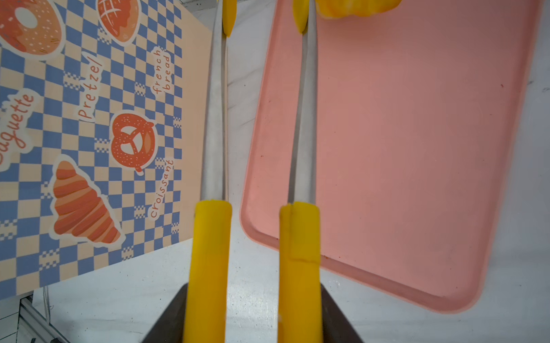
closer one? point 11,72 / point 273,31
point 11,72

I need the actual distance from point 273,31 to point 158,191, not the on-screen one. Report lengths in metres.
approximately 0.260 metres

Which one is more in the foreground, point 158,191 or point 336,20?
point 158,191

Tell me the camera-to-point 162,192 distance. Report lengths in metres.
approximately 0.242 metres

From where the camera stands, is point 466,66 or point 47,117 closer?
point 47,117

